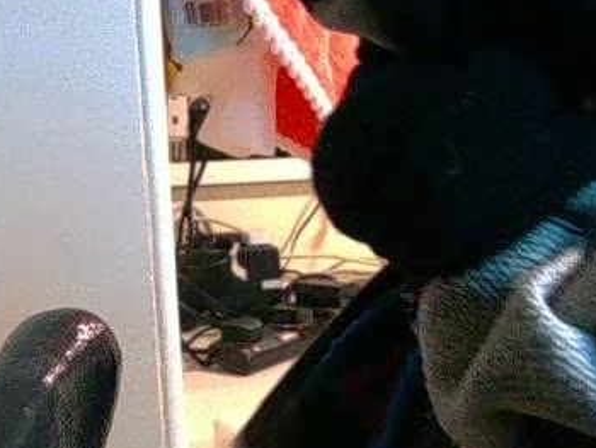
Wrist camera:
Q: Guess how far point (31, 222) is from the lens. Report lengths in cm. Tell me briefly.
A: From the viewpoint of this photo, point (31, 222) is 27.4 centimeters away.
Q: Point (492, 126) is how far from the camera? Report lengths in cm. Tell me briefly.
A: From the viewpoint of this photo, point (492, 126) is 7.7 centimeters away.
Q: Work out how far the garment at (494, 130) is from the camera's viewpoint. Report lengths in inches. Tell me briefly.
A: The garment at (494, 130) sits 3.0 inches from the camera.
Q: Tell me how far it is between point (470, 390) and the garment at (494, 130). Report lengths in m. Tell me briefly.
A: A straight line from point (470, 390) to the garment at (494, 130) would be 0.028 meters long.
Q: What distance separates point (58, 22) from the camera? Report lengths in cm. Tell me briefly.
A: The distance from the camera to point (58, 22) is 26.6 centimeters.
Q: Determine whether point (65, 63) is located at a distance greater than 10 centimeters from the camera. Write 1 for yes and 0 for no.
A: 1
